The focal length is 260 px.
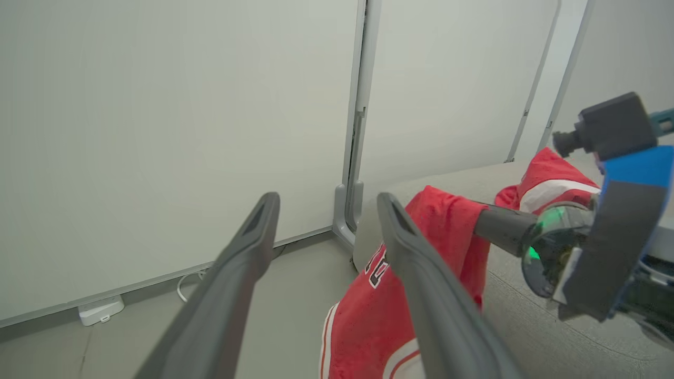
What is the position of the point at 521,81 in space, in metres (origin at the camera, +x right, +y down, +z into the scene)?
(0.894, -0.497, 1.217)

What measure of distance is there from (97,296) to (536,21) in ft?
6.101

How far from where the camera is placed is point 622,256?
10.0 cm

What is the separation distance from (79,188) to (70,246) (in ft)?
0.459

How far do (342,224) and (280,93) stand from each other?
1.643 ft

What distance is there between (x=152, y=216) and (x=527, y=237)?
0.719m

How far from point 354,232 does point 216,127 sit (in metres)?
0.594

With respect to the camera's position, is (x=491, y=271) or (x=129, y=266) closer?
(x=491, y=271)

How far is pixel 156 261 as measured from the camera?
64.4cm

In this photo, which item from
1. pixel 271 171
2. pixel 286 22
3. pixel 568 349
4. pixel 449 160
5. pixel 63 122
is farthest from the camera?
pixel 449 160

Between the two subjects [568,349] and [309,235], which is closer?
[568,349]

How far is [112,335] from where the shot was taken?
1.899 feet

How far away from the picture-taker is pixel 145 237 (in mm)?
609

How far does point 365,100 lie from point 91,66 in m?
0.653

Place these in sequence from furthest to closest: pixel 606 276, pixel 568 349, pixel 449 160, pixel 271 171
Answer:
1. pixel 449 160
2. pixel 271 171
3. pixel 568 349
4. pixel 606 276

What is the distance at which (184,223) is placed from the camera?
25.46 inches

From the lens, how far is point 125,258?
0.600 meters

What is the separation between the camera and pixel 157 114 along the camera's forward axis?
0.531 m

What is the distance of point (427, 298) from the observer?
0.206 ft

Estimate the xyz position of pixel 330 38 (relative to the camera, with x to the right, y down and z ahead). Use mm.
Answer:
(-19, -384, 670)

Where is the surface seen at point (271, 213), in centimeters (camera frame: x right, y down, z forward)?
(-2.4, 1.1, 9.2)

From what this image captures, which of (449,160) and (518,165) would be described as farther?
(449,160)

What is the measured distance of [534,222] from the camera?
14.3cm
